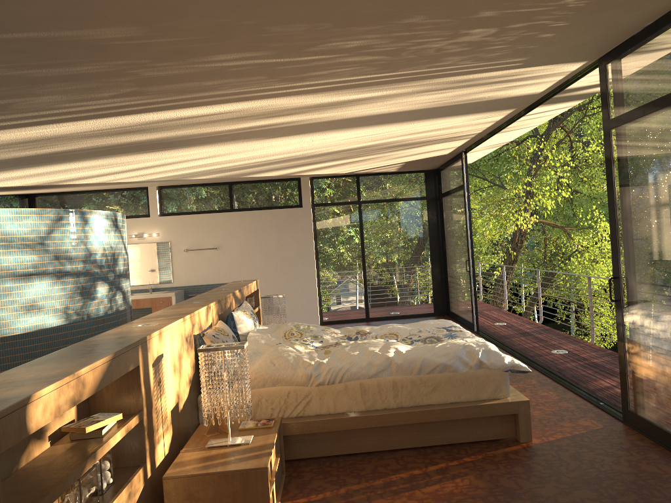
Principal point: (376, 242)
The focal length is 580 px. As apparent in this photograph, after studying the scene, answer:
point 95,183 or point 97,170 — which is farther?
point 95,183

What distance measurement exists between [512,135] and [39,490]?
6.70 meters

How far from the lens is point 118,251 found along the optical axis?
468 cm

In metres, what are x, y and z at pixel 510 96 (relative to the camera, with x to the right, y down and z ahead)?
(1.06, -1.16, 4.59)

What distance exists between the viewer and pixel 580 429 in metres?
3.86

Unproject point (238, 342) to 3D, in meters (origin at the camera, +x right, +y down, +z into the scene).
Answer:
(-0.74, 0.54, 3.11)

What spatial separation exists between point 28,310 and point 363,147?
3078 mm

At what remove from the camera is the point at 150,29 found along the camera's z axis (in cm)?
188

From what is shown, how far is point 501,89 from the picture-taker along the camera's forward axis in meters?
4.22

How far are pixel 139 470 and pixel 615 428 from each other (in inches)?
116

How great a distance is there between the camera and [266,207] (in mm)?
9585

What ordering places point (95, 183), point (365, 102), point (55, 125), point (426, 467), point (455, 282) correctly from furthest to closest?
point (455, 282), point (95, 183), point (365, 102), point (426, 467), point (55, 125)

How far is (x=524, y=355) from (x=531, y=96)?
2.83 metres

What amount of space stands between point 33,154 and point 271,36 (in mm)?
1723

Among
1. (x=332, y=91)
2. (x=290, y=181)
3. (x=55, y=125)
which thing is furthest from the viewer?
(x=290, y=181)

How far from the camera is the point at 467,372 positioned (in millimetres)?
3772

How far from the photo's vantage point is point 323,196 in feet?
31.8

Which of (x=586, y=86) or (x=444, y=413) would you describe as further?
(x=586, y=86)

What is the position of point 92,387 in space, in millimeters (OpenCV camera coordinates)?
(-1039, 530, 2123)

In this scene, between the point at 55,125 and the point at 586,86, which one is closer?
the point at 55,125

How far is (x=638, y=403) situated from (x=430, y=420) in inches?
53.2

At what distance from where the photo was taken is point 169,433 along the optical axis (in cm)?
302

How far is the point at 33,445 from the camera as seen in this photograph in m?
2.12
